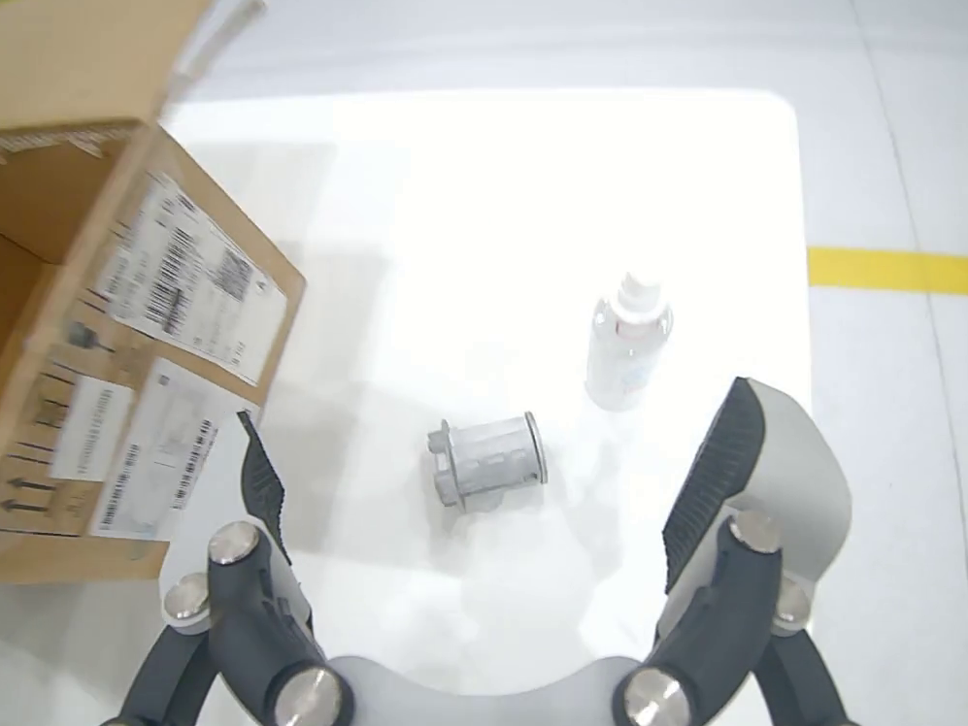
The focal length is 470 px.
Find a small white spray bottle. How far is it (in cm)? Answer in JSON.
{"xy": [625, 346], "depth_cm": 23.1}
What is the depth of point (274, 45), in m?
1.526
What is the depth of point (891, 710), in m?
0.702
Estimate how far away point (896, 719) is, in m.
0.697
